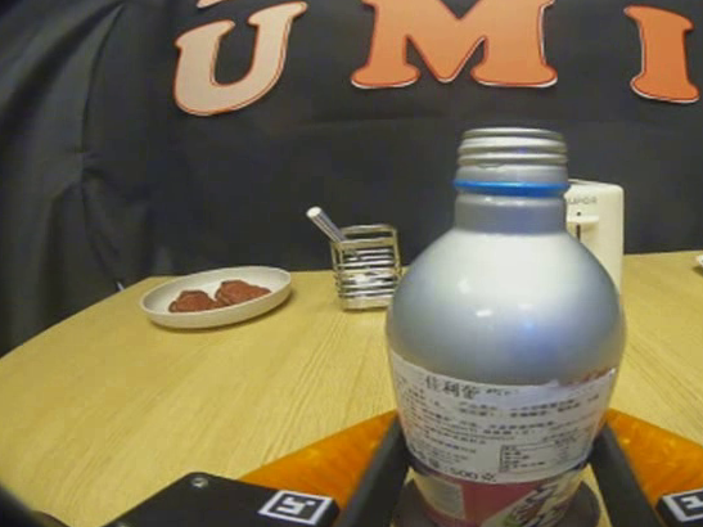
Operator: How long would a straight line from pixel 580,79 to pixel 672,491 be? I need it in centimetres. Tell me briefly.
Robot: That's roughly 81.8 centimeters.
Operator: Is the white container at 600,228 out past 70 centimeters from the camera?
Robot: No
Operator: What's the camera depth reading for the wooden table at 167,395? I need it in centimetres. Tell me briefly.
Robot: Roughly 33.6 centimeters from the viewpoint.
Operator: In terms of distance to the camera, which is greater: the orange mat at 321,465 or the bottle at 504,356? Tell me briefly.
Robot: The orange mat sits farther back.
Operator: Tell me the distance between the camera and pixel 249,25. I need it in centimetres. Tell me briefly.
Robot: 80.1 centimeters, roughly.
Operator: Depth-wise, how much farther is pixel 467,103 than pixel 274,339? I need it in centimetres. Tell me briefly.
Robot: 29.2 centimeters, approximately.
Operator: What's the depth of pixel 672,491 in this frame? I need it in centimetres. Tell me briefly.
Robot: The camera is 6.4 centimeters from pixel 672,491.
